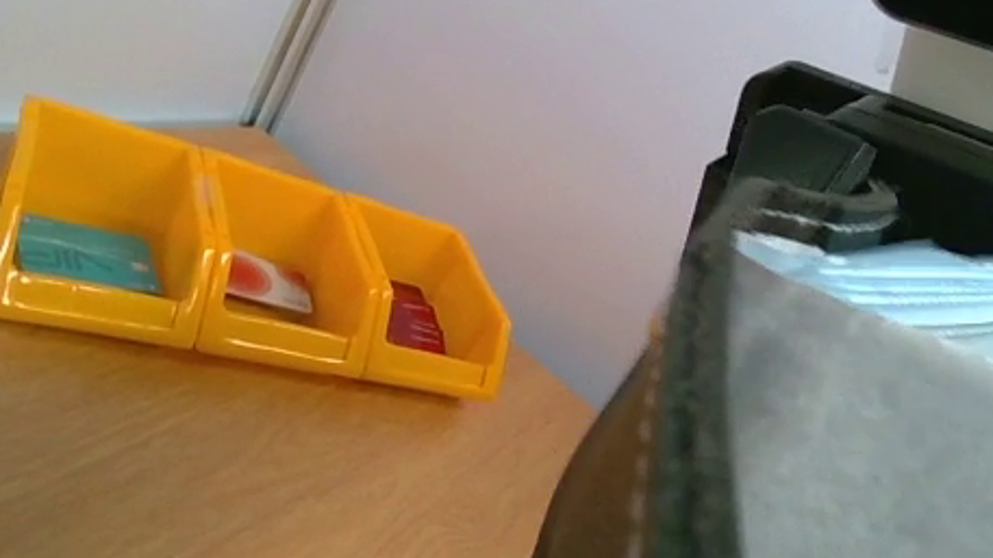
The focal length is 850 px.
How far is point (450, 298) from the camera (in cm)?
75.6
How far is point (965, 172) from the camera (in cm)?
13.6
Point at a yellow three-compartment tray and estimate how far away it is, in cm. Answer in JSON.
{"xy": [85, 168], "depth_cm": 61.0}
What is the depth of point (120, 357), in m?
0.543
